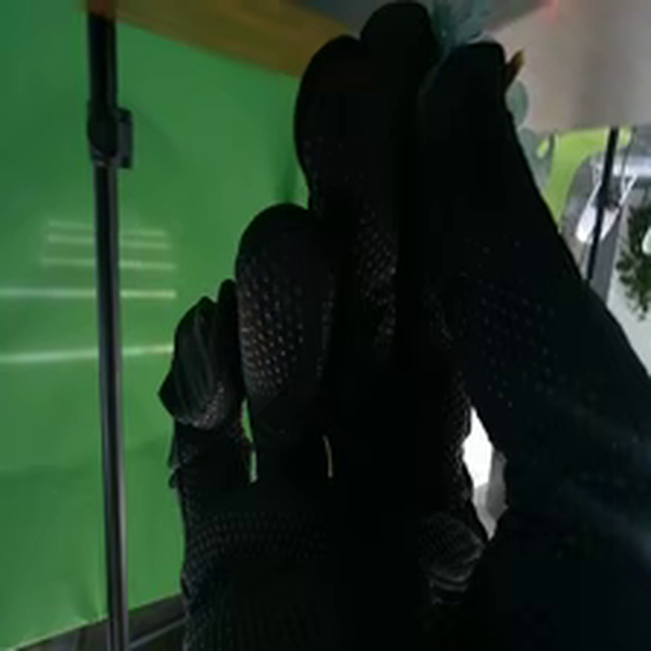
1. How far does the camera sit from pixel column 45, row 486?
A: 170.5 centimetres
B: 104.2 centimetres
B: 104.2 centimetres
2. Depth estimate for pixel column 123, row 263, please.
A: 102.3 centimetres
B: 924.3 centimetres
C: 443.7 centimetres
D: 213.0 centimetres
A: 102.3 centimetres
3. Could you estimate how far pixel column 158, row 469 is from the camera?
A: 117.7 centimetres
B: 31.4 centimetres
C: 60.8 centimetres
A: 117.7 centimetres
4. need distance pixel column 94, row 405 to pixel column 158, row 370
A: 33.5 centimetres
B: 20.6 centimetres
B: 20.6 centimetres
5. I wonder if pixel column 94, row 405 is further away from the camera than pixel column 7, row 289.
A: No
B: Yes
B: Yes
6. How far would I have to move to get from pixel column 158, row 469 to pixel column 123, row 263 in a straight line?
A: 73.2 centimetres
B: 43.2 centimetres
B: 43.2 centimetres
